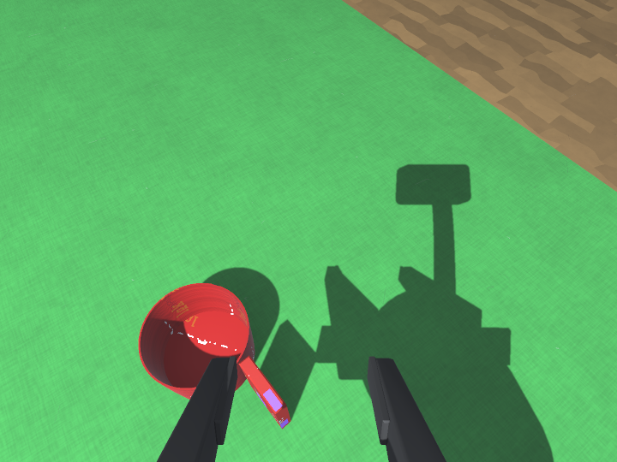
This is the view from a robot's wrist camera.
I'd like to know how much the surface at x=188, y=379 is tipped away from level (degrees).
0 deg
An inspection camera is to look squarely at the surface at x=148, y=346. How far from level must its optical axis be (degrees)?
2 deg
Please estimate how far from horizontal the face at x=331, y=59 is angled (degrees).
0 deg
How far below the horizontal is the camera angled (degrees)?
57 deg
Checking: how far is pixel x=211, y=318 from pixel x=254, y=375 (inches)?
3.4 in
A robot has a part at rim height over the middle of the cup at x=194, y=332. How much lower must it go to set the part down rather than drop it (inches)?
1.6 in
